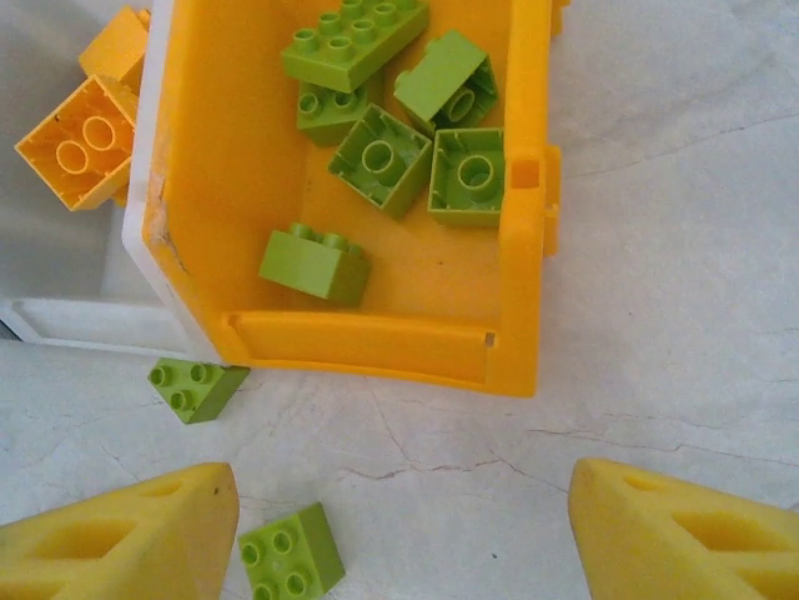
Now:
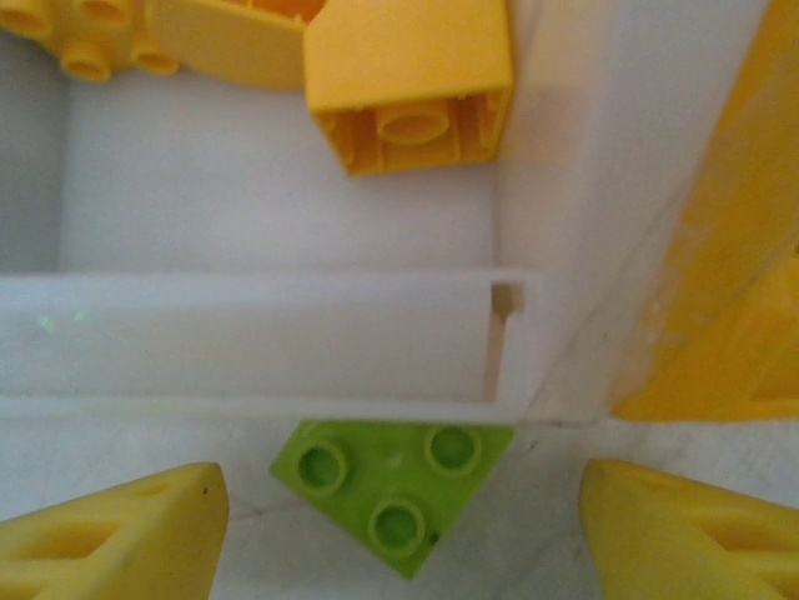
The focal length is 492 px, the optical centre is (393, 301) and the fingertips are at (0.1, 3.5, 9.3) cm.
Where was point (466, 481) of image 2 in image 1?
[202, 385]
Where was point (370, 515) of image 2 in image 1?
[171, 395]
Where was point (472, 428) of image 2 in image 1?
[201, 364]
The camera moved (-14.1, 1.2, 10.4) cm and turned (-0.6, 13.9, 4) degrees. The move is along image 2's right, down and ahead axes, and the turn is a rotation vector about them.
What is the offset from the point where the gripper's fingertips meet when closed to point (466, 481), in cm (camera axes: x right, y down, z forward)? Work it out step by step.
Match in image 1: (202, 385)
Lens distortion: small
Corrected for the turn = (202, 385) rotated by (0.6, -13.9, -4) degrees = (55, 410)
Shift in x = 55 - 466 = -411 px
Pixels from centre = 55 - 393 = -338 px
Depth = (focal length * move right - pixels from centre * move ahead) / shift = (492 * (-14.1) - (-338) * 10.4) / (-411) = (-6937.2 - (-3515.2)) / (-411) = -3422 / (-411) = 8.3 cm
Right of the camera = (x - centre x) * depth / focal length = (466 - 393) * 8.3 / 492 = 1.2 cm
Down from the camera = (y - centre y) * depth / focal length = (481 - 301) * 8.3 / 492 = 3.0 cm
Offset = (right, down, depth) - fingertips = (1.2, 3.0, 8.3) - (0.1, 3.5, 9.3) = (1.1, -0.5, -1.0) cm
Would closing now pinch that exact spot? yes
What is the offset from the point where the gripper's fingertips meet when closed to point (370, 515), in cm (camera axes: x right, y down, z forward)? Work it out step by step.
Match in image 1: (171, 395)
Lens distortion: small
Corrected for the turn = (171, 395) rotated by (0.6, -13.9, -4) degrees = (16, 426)
Shift in x = 16 - 370 = -354 px
Pixels from centre = 16 - 393 = -377 px
Depth = (focal length * move right - pixels from centre * move ahead) / shift = (492 * (-14.1) - (-377) * 10.4) / (-354) = (-6937.2 - (-3920.8)) / (-354) = -3016.4 / (-354) = 8.5 cm
Right of the camera = (x - centre x) * depth / focal length = (370 - 393) * 8.5 / 492 = -0.4 cm
Down from the camera = (y - centre y) * depth / focal length = (515 - 301) * 8.5 / 492 = 3.7 cm
Offset = (right, down, depth) - fingertips = (-0.4, 3.7, 8.5) - (0.1, 3.5, 9.3) = (-0.5, 0.2, -0.8) cm
Would closing now pinch that exact spot? yes
